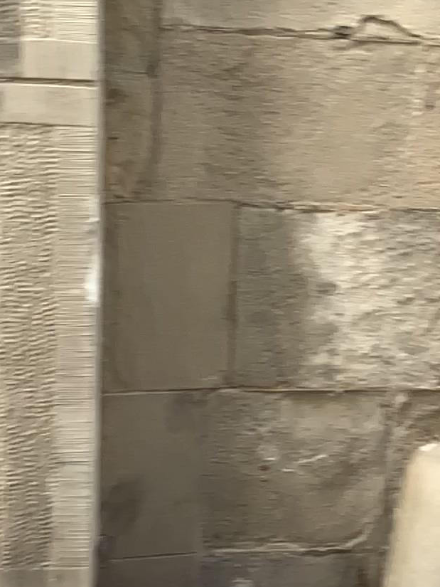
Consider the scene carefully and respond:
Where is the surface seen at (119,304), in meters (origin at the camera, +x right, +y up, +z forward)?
(-0.17, -0.02, 2.00)

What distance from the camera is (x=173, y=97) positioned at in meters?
1.88

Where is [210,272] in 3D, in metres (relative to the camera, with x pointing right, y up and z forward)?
(-0.02, 0.04, 1.99)

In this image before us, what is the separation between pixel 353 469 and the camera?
2.15 metres

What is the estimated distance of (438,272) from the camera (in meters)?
2.03

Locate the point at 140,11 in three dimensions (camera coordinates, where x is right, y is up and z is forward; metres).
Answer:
(-0.13, 0.46, 1.82)

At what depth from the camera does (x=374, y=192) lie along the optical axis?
1968 mm

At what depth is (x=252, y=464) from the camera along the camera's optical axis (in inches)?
83.8

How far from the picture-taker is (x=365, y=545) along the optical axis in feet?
7.26

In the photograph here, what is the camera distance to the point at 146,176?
75.8 inches

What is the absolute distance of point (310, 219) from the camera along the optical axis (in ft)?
6.48

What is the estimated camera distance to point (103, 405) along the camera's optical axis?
206 centimetres
